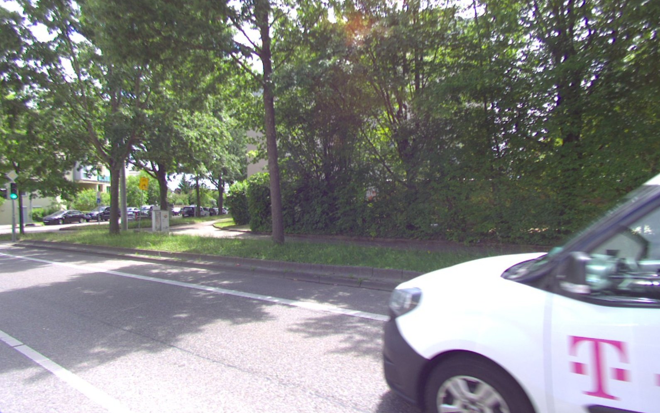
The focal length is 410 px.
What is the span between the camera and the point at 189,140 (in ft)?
62.4

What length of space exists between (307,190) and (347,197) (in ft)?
8.71

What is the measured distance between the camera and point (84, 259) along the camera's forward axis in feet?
48.0

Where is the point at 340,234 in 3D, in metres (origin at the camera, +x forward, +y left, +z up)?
(15.57, -0.37, -1.05)

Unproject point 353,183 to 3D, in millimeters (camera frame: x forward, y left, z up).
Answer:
(18367, -1007, 979)

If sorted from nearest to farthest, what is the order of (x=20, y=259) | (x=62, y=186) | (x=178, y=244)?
1. (x=178, y=244)
2. (x=20, y=259)
3. (x=62, y=186)

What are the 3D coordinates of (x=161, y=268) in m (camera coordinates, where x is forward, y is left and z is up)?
(11.75, 4.84, -1.72)

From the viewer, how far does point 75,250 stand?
16.7 meters

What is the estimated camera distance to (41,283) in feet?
31.2

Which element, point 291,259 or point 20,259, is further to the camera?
point 20,259

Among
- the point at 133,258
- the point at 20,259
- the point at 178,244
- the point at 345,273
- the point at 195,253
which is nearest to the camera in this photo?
the point at 345,273

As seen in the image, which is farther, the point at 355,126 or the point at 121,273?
the point at 355,126

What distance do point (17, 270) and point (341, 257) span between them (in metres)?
9.83

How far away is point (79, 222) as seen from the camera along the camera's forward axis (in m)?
44.7

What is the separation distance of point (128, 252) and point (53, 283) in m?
4.58

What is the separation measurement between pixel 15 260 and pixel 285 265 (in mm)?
11915

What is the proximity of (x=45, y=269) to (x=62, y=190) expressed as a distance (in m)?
18.0

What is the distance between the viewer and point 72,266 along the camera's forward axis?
1265cm

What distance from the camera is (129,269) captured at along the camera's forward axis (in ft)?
38.1

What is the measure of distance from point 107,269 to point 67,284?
2431 mm

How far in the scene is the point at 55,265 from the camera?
13140mm

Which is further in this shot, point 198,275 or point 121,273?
point 121,273

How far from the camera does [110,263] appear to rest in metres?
13.2
